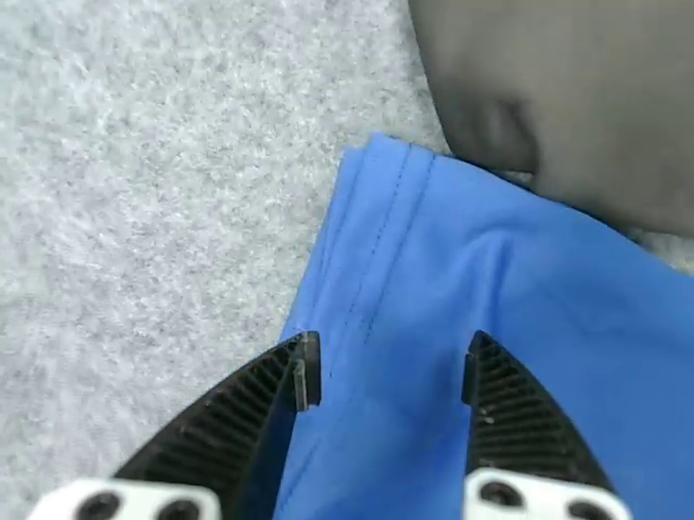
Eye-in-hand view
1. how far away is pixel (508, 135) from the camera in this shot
124 millimeters from the camera.
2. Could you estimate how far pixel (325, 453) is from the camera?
Depth: 142 millimeters.
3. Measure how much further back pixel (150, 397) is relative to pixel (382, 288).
Pixel (150, 397) sits 23 millimeters further back.
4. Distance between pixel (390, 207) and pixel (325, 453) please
Close to 72 millimeters.
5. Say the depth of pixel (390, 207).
Approximately 132 millimeters.
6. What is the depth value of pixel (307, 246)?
It's about 149 millimeters away.
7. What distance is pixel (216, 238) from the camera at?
Pixel (216, 238) sits about 149 millimeters away.
